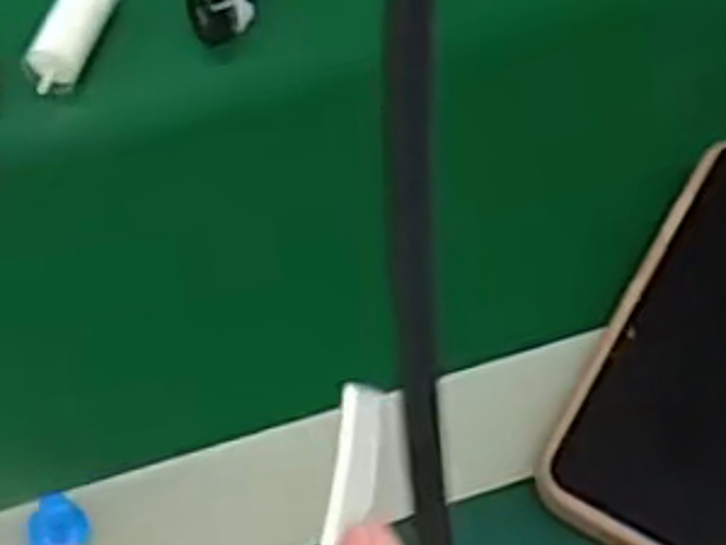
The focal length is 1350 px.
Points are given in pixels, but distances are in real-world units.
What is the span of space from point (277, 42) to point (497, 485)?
20.7 cm

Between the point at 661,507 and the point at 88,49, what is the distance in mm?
262

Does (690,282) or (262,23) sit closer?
(690,282)

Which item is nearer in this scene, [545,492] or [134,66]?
[545,492]

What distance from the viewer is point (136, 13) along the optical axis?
0.520m

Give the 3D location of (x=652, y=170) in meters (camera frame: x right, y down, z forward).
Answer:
(0.119, -0.042, 0.573)

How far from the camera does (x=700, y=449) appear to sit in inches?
16.80

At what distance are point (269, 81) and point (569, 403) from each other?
0.181 m

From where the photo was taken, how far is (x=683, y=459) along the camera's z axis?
42.4 cm

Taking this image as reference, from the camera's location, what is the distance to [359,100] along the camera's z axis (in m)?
0.538

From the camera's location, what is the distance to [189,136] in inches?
20.42

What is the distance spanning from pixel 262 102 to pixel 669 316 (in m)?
0.177

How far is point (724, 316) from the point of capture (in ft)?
1.480

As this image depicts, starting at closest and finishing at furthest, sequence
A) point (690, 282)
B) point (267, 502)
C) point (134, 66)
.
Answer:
point (267, 502) → point (690, 282) → point (134, 66)

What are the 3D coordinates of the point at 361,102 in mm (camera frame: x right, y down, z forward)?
(-1, -68, 538)

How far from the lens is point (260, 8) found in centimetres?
53.5

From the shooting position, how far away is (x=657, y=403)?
0.434 m

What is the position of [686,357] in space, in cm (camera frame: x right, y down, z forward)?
(10.2, 2.7, 44.2)

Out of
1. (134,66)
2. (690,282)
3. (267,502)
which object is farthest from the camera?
(134,66)

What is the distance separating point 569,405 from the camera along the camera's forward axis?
430 millimetres

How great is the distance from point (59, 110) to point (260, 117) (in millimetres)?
78

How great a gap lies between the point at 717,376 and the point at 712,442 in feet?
0.075
